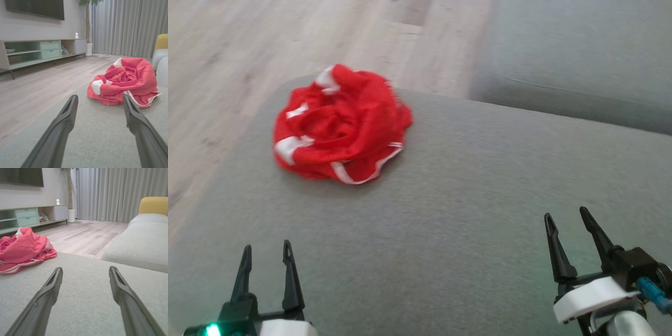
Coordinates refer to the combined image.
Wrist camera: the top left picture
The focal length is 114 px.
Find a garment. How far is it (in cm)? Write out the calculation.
Position in the image: (124, 80)
Endpoints: (93, 79), (157, 84)
Apparent size = √((157 - 93)² + (84 - 79)²) = 64 px
Real size ≈ 19.0 cm
Depth = focal length · real size / apparent size = 114 · 19.0 / 64 = 33.8 cm
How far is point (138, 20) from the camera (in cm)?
319.1
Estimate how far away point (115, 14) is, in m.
3.354
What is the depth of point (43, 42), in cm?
180.3
